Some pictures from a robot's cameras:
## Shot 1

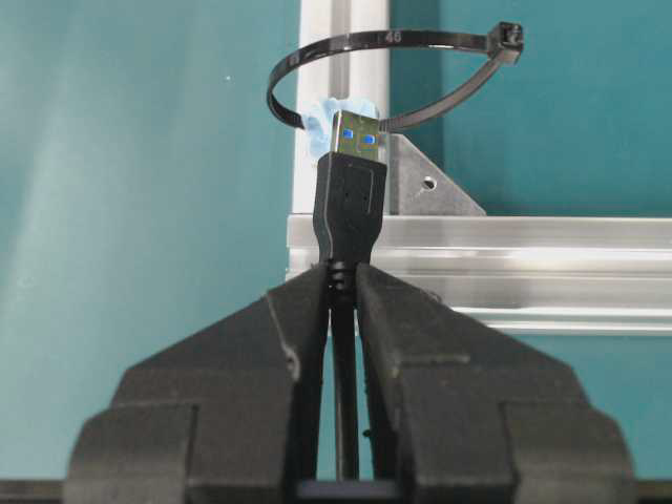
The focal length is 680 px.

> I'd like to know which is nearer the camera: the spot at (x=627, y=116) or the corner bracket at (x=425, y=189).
The corner bracket at (x=425, y=189) sits closer.
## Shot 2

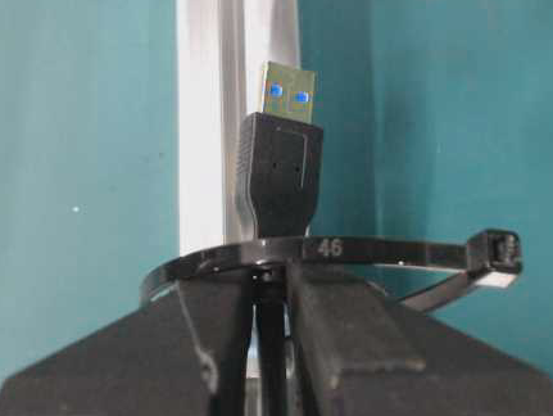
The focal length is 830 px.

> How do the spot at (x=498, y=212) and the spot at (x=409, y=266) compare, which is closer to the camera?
Pretty sure it's the spot at (x=409, y=266).
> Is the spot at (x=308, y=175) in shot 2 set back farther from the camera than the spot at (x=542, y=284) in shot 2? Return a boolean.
false
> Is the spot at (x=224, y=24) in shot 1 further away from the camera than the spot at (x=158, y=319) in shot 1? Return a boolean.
true
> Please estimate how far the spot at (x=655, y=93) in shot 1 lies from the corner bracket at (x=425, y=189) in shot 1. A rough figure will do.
Straight line: 10 cm.
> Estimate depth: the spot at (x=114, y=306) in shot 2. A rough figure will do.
About 21 cm from the camera.
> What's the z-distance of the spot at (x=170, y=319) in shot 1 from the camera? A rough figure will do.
Roughly 22 cm.
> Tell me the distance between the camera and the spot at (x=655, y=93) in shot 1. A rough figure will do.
Roughly 24 cm.
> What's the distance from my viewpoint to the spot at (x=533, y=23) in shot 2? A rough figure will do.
That's 24 cm.
